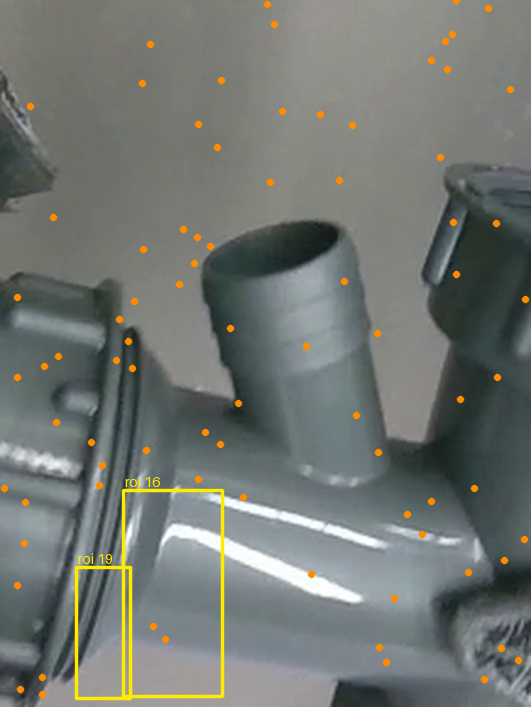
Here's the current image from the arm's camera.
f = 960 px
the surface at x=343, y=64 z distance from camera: 13.9 inches
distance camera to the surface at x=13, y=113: 4.9 inches
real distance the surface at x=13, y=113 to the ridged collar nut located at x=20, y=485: 1.8 inches
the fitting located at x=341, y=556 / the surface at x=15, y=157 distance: 2.9 inches
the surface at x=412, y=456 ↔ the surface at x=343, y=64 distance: 8.9 inches
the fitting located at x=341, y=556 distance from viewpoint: 5.6 inches
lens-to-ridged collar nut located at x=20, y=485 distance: 4.7 inches
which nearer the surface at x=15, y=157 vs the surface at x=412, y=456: the surface at x=15, y=157
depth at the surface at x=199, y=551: 5.3 inches
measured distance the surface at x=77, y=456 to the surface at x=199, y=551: 1.0 inches
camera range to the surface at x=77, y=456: 4.8 inches
